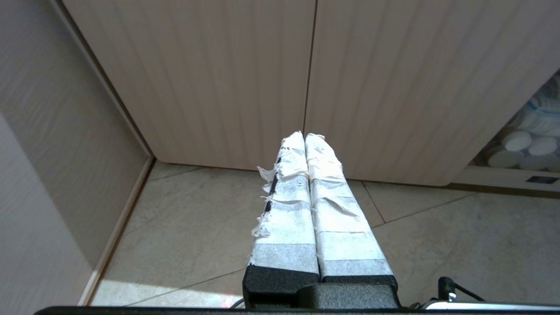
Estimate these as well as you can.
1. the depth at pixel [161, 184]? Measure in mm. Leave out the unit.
857
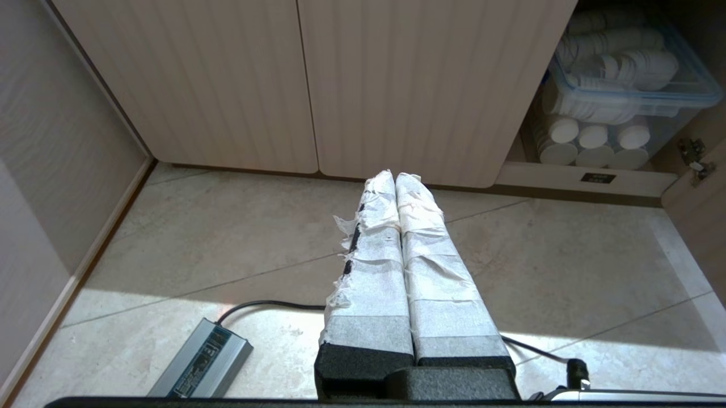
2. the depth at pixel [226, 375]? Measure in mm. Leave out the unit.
638
